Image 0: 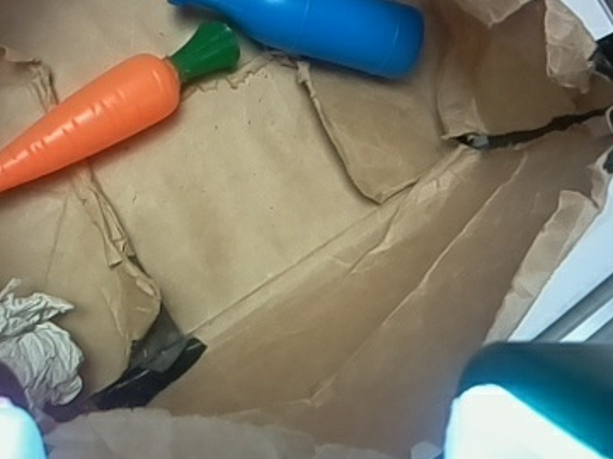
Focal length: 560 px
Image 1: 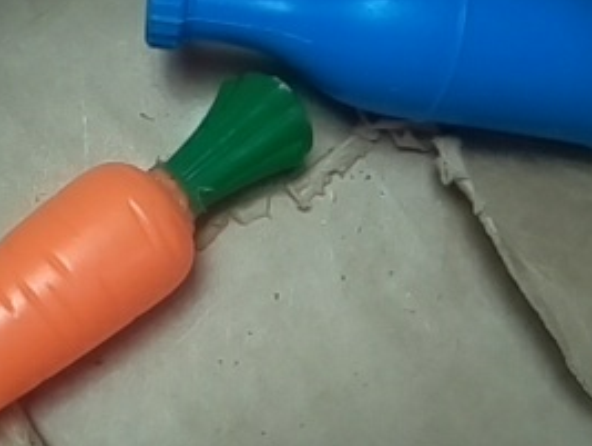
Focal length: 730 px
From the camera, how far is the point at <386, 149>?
171 mm.
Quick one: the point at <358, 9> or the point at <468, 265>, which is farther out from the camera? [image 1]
The point at <468, 265>.
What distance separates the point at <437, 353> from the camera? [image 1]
164 mm.
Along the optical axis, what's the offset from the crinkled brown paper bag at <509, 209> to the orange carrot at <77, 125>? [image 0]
29 mm.
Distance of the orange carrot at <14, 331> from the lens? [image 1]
125 mm.
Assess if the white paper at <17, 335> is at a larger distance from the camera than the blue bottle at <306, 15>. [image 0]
No.
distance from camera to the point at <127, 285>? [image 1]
133 mm.
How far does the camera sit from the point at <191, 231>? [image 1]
144 mm.
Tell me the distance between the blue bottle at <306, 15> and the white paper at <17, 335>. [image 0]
170 mm.
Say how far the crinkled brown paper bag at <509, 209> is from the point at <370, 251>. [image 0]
88 mm.
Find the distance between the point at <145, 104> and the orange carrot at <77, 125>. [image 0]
28 mm.
